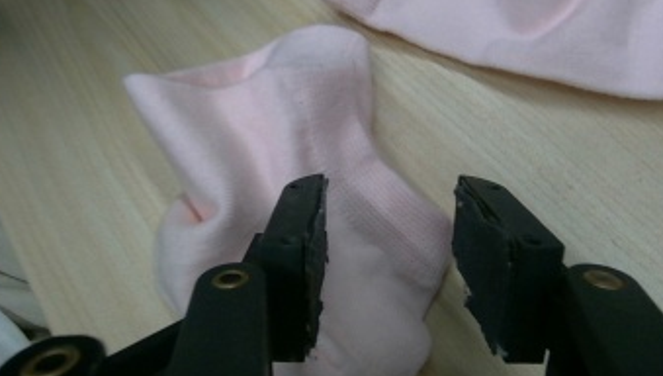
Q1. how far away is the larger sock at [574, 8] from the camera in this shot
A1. approximately 12.2 centimetres

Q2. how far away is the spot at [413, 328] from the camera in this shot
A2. approximately 10.0 centimetres

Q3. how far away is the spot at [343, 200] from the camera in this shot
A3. approximately 10.1 centimetres

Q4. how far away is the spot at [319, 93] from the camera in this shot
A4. approximately 10.5 centimetres

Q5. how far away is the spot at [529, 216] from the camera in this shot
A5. approximately 7.7 centimetres

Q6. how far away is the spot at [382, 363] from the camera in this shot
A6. approximately 9.4 centimetres

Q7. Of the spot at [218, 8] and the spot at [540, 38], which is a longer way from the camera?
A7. the spot at [218, 8]

